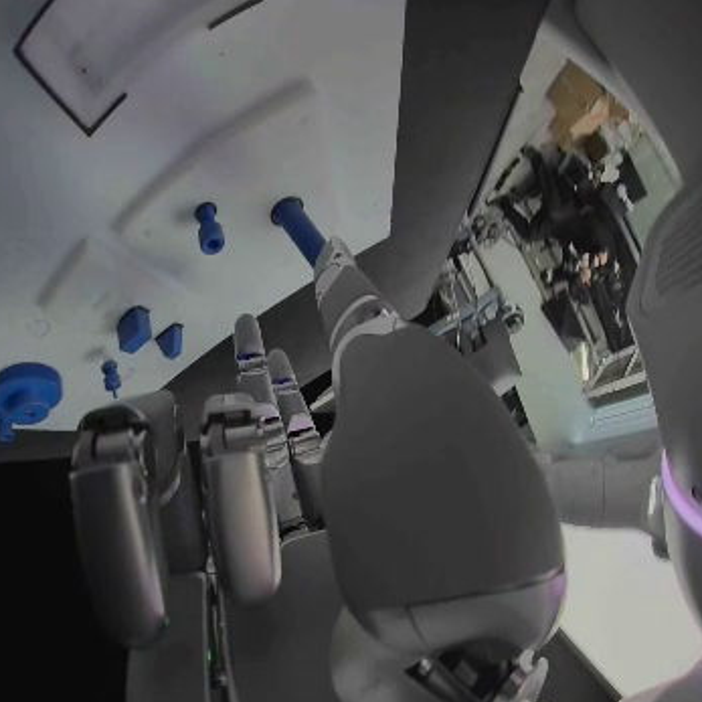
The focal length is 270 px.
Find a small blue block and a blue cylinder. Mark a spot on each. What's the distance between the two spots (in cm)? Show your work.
Small blue block: pixel (132, 326), depth ~ 13.6 cm
Blue cylinder: pixel (288, 215), depth ~ 14.6 cm
Offset in the image plane ~ 11.3 cm
Depth offset = 14.6 - 13.6 = 1.0 cm
Total distance = sqrt(offset in the image plane**2 + depth offset**2) = sqrt(11.3**2 + 1.0**2) = 11.3 cm
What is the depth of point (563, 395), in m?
2.498
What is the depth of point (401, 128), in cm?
14.8
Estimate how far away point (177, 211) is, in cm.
10.9
